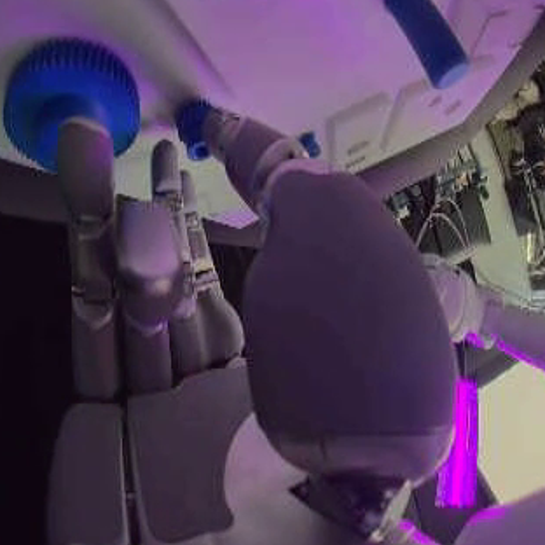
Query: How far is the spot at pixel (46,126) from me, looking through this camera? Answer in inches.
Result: roughly 2.0 in
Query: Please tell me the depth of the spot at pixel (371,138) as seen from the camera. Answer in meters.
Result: roughly 0.202 m
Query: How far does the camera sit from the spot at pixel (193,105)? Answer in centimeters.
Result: roughly 9.9 cm
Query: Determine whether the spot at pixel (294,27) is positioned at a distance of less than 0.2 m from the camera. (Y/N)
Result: Y
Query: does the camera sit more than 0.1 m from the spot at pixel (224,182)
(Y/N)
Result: Y
